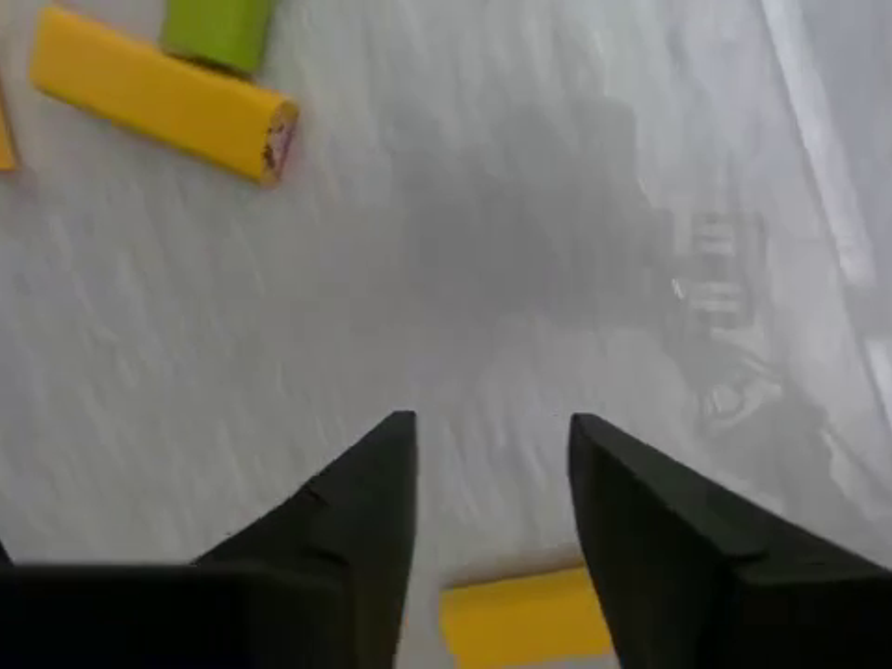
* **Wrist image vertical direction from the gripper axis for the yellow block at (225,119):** up
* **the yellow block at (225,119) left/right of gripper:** left
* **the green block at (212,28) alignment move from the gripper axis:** left by 7.0 cm / up by 7.6 cm
